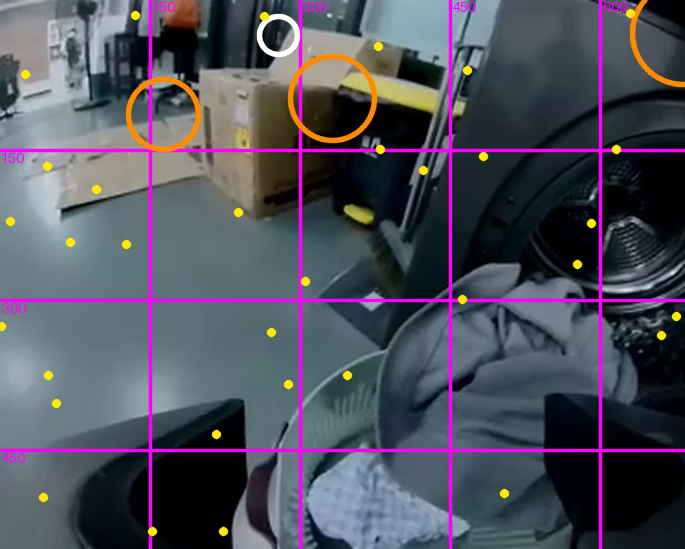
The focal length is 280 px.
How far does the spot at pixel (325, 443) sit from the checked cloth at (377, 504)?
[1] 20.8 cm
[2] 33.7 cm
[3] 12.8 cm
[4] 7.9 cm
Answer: 3
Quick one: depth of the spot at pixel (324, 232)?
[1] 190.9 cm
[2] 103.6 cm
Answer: 2
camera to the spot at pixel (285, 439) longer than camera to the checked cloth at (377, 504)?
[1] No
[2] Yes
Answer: 1
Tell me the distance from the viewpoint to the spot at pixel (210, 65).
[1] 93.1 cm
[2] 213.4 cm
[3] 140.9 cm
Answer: 2
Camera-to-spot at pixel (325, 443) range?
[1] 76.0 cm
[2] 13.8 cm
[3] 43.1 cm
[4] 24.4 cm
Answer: 3
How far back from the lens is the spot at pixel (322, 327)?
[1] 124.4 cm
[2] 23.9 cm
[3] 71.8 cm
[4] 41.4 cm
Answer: 3
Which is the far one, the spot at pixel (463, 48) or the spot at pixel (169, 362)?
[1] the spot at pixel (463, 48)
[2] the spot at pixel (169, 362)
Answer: 2
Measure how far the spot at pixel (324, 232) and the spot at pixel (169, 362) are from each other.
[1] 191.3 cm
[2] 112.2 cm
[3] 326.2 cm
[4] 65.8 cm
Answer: 4
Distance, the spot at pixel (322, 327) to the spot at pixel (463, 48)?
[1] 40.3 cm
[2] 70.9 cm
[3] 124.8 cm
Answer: 2
